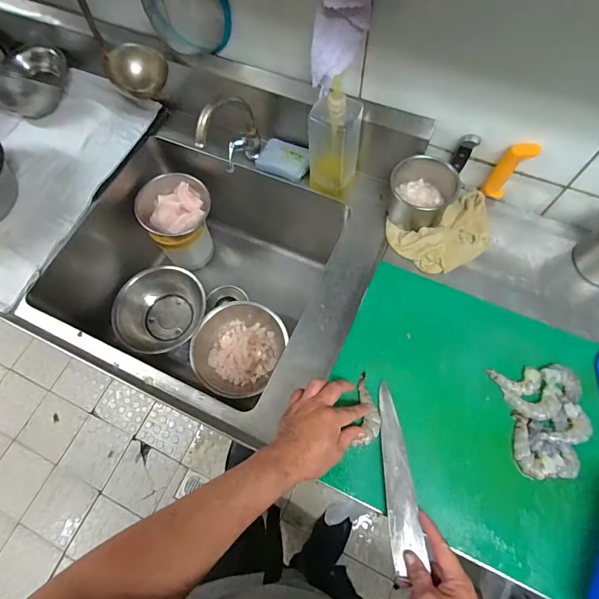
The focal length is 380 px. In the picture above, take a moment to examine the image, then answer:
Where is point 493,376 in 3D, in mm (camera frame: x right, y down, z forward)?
(311, 123, 615)

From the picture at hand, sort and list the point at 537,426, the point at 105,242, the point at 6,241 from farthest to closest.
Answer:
the point at 105,242 > the point at 6,241 > the point at 537,426

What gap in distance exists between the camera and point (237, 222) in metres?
1.164

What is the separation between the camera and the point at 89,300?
1.007 metres

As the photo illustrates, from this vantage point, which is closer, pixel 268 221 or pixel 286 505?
pixel 268 221

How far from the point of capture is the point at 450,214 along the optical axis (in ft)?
2.509

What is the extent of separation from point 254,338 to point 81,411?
3.613ft

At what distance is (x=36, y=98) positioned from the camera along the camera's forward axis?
91.8 cm

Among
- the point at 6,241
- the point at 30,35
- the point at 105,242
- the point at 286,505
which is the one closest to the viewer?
the point at 6,241

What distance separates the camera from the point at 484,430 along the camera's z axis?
1.926 feet

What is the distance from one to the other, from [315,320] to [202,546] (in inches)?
15.89

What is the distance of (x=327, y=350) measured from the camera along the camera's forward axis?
68.5cm

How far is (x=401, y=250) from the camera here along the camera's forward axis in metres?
0.719

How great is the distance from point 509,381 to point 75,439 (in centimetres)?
167.1

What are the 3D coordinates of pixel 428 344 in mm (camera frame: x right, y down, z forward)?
(217, 75, 644)

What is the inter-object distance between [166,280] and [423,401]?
0.754 m

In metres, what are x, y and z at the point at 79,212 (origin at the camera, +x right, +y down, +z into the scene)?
(-0.484, -0.191, 0.843)

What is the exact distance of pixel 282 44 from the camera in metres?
0.733

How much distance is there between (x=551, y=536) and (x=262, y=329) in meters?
0.707

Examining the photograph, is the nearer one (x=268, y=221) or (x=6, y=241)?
(x=6, y=241)

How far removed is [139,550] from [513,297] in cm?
68.3

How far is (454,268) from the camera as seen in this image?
70.7 centimetres

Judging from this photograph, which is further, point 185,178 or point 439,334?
point 185,178
